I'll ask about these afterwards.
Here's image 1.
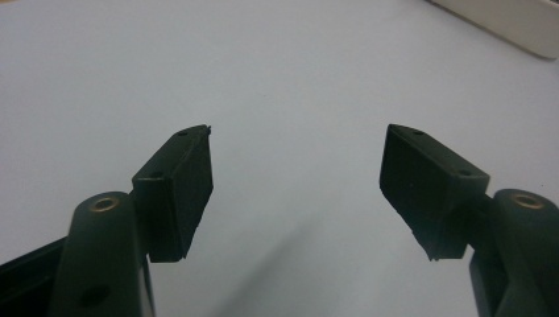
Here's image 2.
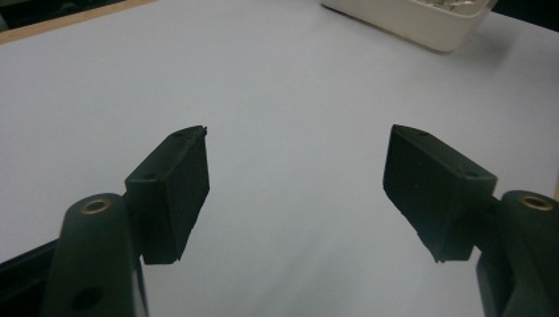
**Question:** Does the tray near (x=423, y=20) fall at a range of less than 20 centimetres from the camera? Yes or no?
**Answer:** No.

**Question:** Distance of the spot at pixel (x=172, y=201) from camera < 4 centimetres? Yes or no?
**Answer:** No.

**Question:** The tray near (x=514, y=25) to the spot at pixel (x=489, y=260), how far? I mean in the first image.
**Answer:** 37 centimetres.

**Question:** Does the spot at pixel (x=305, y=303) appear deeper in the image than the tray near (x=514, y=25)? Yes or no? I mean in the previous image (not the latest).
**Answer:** No.

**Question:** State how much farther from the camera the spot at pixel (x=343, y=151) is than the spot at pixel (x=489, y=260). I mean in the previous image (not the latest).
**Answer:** 13 centimetres.

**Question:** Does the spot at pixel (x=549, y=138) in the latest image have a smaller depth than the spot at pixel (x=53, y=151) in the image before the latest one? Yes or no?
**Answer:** No.

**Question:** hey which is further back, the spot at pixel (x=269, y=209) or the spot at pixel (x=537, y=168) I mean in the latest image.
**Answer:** The spot at pixel (x=537, y=168).

